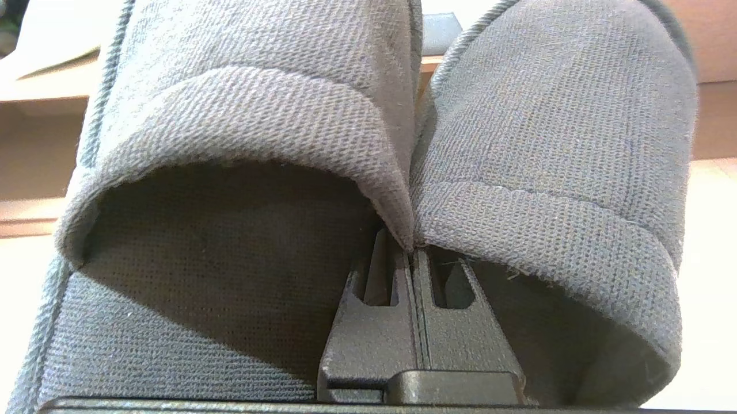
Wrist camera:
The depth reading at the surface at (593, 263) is 9.9 cm.
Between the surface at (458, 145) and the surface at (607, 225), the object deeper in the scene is the surface at (458, 145).
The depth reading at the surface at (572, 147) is 12.0 cm.
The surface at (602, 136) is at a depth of 12.2 cm.
